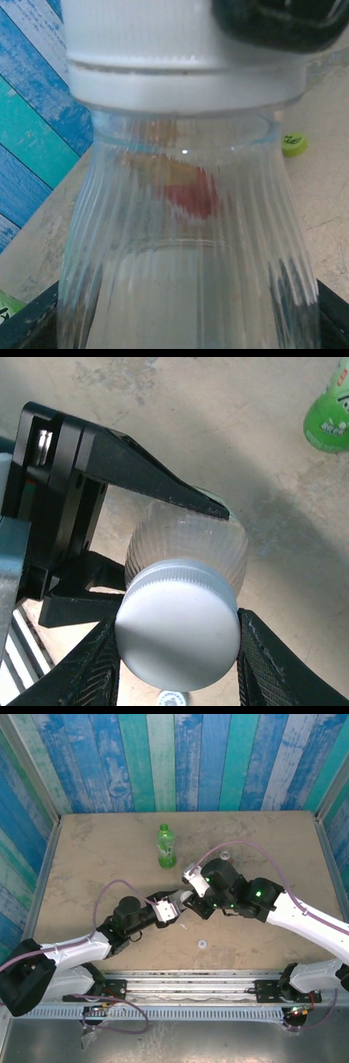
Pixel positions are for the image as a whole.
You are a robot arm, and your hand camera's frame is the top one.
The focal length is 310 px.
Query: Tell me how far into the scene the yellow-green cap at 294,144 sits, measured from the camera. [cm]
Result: 33.2 cm
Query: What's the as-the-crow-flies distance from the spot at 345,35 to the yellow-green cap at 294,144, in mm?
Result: 254 mm
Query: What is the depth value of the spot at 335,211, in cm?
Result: 26.1 cm
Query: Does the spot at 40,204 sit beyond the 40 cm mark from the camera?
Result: Yes
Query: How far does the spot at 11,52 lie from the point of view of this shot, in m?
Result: 0.586 m
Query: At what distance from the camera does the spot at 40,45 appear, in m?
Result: 0.627 m
